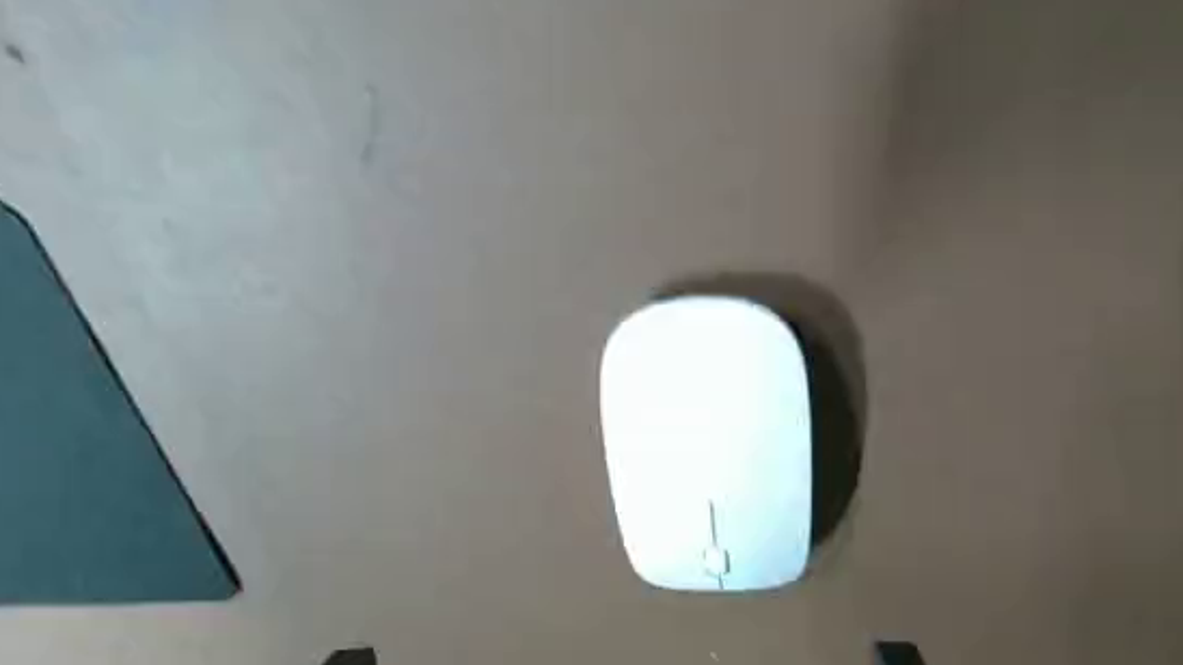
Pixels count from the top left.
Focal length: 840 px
### Teleop here, how wide is the white mouse so I can set the jaws? Report lengths in cm. Use a full sentence.
A grasp on the white mouse requires a jaw opening of about 6.0 cm.

### From the camera, how far is the white mouse? Report lengths in cm. Use a full sentence.
The distance between the lens and the white mouse is 23.3 cm.

